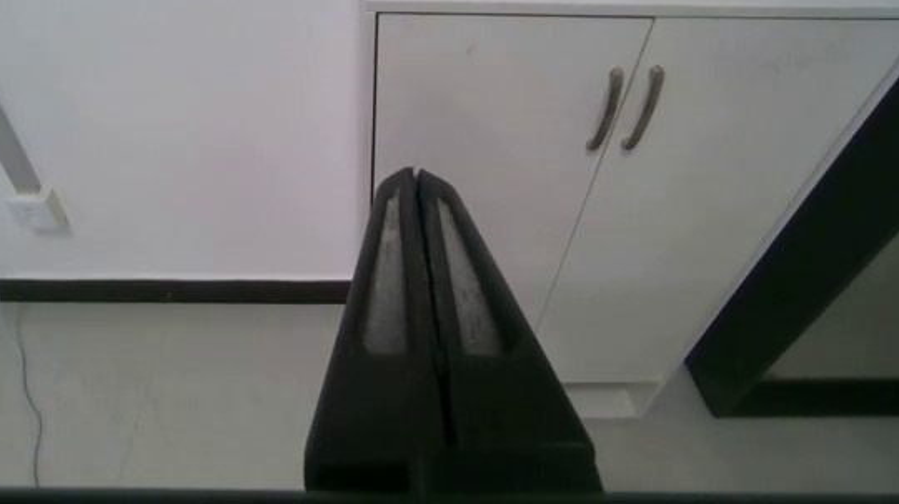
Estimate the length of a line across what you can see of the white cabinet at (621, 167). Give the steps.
Physical size ~ 48.4 cm
Endpoints: (373, 164), (821, 171)
Size in pixels = sqrt((821 - 373)**2 + (171 - 164)**2) = 448 px
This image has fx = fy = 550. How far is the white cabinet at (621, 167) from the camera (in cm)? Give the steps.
Depth = focal length * physical size / size in pixels = 550 * 48.4 / 448 = 59.4 cm
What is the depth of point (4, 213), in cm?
97.3
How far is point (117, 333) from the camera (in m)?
1.086
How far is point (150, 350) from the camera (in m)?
1.065
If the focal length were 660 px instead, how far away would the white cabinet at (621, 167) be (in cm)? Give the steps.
Depth = focal length * physical size / size in pixels = 660 * 48.4 / 448 = 71.3 cm
